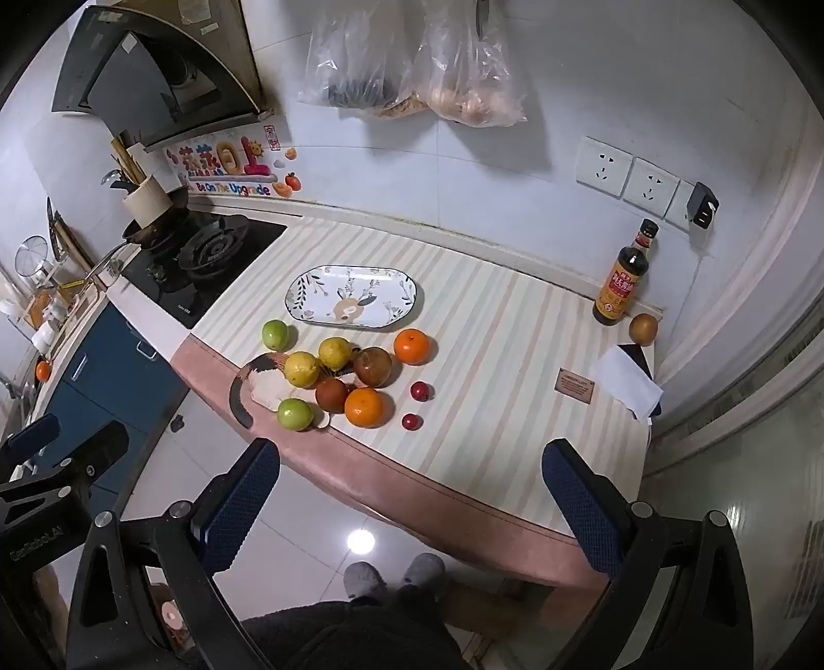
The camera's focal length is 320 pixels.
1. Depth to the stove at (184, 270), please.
roughly 764 millimetres
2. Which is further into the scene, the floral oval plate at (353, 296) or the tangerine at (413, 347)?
the floral oval plate
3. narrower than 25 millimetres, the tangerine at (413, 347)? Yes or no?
no
